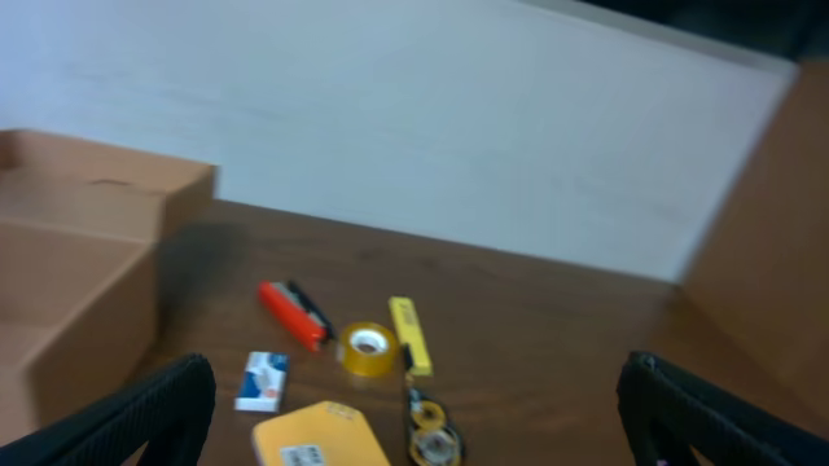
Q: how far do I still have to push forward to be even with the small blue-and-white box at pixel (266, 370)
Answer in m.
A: 0.199 m
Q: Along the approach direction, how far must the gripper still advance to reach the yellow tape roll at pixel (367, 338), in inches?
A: 10.4 in
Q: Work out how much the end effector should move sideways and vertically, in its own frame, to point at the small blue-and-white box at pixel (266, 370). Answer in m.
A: Left by 0.123 m, down by 0.182 m
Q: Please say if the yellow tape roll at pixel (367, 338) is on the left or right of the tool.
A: Left
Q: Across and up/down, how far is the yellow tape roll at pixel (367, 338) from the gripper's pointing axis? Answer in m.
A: Left by 0.045 m, down by 0.200 m
